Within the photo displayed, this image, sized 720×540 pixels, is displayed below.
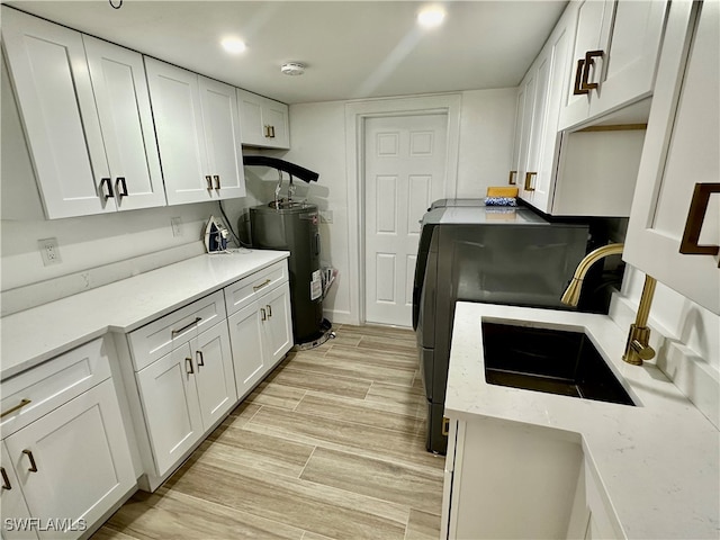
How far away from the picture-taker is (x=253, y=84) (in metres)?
2.41

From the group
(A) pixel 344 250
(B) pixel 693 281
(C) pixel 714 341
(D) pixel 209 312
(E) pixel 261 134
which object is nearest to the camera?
(B) pixel 693 281

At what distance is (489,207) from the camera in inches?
86.0

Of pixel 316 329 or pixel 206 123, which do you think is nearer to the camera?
pixel 206 123

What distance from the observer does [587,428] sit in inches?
32.8

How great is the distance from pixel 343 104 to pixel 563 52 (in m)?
1.98

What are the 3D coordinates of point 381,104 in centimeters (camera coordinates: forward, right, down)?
(288, 19, -143)

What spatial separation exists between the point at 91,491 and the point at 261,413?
962 millimetres

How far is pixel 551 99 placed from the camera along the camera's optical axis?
149cm

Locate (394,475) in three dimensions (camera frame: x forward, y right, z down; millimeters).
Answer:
(1764, 180, 1079)

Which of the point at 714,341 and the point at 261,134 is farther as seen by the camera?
the point at 261,134

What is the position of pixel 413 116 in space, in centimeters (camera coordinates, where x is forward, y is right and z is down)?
(294, 47, -135)

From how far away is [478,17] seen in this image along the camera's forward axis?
1416 millimetres

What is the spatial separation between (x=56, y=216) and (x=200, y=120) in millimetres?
1052

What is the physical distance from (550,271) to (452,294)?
440 mm

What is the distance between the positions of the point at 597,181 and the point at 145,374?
81.2 inches

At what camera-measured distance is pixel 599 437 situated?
80 centimetres

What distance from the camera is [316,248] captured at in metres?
2.97

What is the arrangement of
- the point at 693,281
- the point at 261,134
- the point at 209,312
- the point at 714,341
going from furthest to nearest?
the point at 261,134 → the point at 209,312 → the point at 714,341 → the point at 693,281

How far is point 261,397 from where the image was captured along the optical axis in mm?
2381

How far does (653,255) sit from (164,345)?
1.82m

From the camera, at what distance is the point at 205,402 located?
74.2 inches
